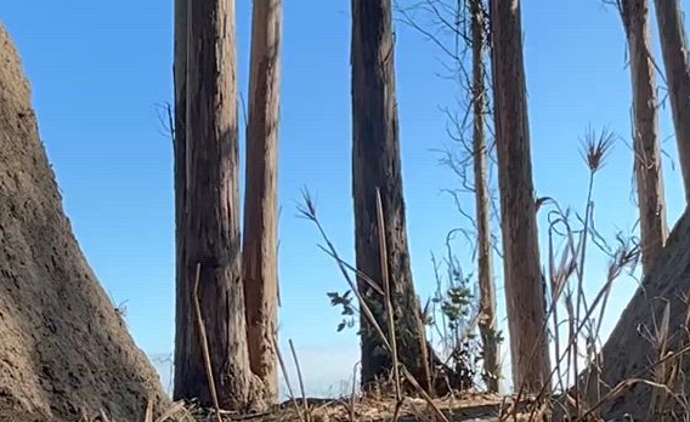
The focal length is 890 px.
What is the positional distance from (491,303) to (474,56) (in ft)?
11.9

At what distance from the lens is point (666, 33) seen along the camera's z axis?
29.7 ft

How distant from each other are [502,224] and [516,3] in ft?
7.02

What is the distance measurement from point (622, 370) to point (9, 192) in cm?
258

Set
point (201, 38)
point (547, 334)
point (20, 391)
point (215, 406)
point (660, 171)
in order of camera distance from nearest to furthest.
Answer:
1. point (215, 406)
2. point (547, 334)
3. point (20, 391)
4. point (201, 38)
5. point (660, 171)

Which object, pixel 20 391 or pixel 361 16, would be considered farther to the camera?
pixel 361 16

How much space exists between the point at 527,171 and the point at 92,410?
5.62 metres

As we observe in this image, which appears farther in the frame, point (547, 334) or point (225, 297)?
point (225, 297)

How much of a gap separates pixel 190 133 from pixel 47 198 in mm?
2861

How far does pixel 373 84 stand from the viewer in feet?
26.5

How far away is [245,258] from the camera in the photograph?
8.22 meters

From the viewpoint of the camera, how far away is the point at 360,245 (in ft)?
26.3

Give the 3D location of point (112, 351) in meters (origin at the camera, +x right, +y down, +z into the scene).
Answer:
(-1.01, 0.61, 3.91)

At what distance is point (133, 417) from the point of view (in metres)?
3.71

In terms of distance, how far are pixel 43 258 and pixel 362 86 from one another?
15.4ft

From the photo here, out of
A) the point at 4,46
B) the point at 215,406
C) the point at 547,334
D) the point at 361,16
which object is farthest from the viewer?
the point at 361,16

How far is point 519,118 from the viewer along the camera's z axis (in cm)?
833

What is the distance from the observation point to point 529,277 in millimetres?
8265

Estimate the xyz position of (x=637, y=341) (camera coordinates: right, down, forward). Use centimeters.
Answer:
(110, 49, 335)

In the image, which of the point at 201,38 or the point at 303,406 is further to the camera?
the point at 201,38

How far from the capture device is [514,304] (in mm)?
8302

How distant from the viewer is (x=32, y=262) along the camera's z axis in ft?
12.3

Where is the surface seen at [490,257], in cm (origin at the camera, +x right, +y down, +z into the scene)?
(204, 66, 1253)
